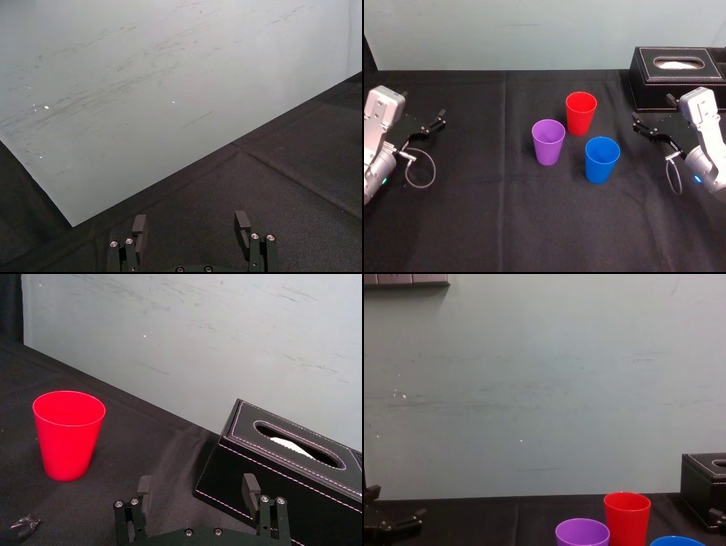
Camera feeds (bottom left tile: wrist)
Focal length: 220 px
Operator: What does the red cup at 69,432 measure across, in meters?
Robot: 0.056 meters
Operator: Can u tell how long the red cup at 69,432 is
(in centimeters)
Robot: 9.4 centimeters
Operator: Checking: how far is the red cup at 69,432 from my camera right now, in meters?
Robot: 0.195 meters
